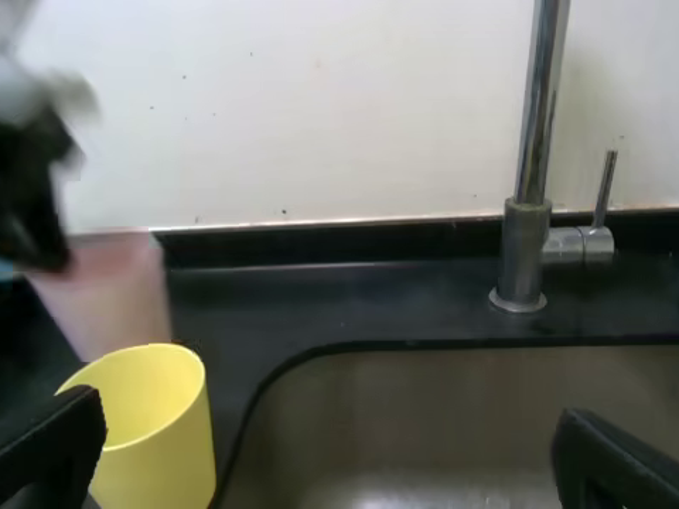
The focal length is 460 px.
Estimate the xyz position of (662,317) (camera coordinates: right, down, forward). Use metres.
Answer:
(0.274, 0.053, 0.397)

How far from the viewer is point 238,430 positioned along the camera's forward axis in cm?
31.0

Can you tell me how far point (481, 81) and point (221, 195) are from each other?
0.952ft

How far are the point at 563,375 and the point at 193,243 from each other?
390 millimetres

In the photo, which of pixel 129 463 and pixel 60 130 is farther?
pixel 60 130

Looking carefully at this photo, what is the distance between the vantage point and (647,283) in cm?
44.6

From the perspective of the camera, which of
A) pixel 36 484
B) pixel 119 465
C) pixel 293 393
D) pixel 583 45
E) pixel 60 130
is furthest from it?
pixel 583 45

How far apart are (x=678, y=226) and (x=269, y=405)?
46.0 centimetres

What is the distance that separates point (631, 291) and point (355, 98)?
31.8 cm

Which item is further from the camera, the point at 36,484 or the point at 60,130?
the point at 60,130

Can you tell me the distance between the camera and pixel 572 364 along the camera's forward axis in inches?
14.68

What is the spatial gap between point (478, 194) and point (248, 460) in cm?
34.6

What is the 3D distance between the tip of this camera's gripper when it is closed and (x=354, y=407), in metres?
0.260

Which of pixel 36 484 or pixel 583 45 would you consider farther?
pixel 583 45

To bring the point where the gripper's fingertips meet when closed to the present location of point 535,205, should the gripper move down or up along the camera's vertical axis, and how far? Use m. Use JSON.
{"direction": "up", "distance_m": 0.077}

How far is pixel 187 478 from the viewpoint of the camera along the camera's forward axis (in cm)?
21.9

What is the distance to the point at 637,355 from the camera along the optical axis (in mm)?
375

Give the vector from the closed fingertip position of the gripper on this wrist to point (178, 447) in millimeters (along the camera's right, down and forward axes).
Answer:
(-72, 53, 113)

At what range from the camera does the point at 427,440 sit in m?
0.322

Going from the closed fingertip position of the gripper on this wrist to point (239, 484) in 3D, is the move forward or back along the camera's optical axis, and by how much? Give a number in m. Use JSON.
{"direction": "forward", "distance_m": 0.182}

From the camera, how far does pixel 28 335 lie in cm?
43.6

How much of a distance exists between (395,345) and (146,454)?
222 mm

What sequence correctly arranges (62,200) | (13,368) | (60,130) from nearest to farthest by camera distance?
(60,130) < (13,368) < (62,200)

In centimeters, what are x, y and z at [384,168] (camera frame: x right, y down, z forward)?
(4.6, -8.9, 48.5)

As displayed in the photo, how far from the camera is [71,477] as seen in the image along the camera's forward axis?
85mm

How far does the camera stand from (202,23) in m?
0.432

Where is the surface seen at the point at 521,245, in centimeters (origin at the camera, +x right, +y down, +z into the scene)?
(15.6, -0.8, 40.1)
